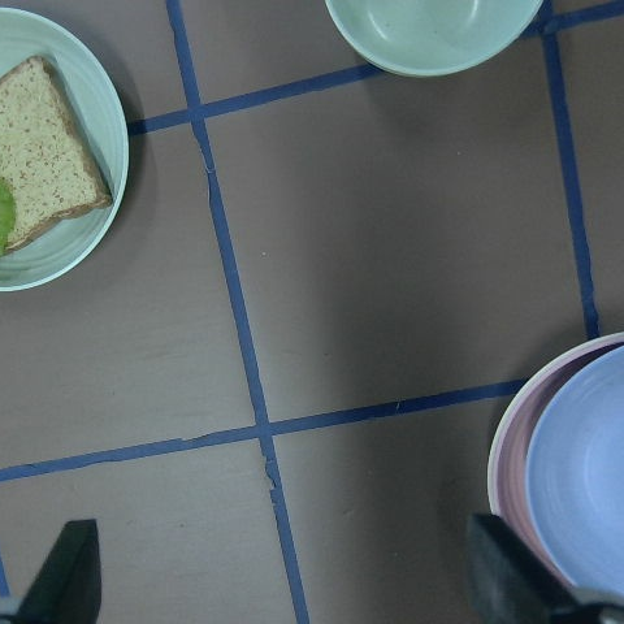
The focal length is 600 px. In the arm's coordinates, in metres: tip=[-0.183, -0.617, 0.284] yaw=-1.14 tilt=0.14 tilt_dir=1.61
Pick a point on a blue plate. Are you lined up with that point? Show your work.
Blue plate: at (585, 462)
Where the gripper would land: (301, 365)
Error right in the picture ≈ 0.200 m
Error up in the picture ≈ -0.069 m
Picture right, in the arm's axes = (cos(yaw), sin(yaw)) = (cos(-1.14), sin(-1.14)) = (0.418, -0.909)
Picture up, in the arm's axes = (-sin(yaw), cos(yaw)) = (0.909, 0.418)
Move = error right × picture right + error up × picture up = 0.200 × (0.418, -0.909) + (-0.069) × (0.909, 0.418) = (0.021, -0.211) m
New position = tip + move = (-0.183, -0.617) + (0.021, -0.211) = (-0.162, -0.828) m
Distance to move = √(0.021² + (-0.211)²) = 0.212 m
Lined up (within 0.02 m)? 0.212 ≥ 0.02, so no
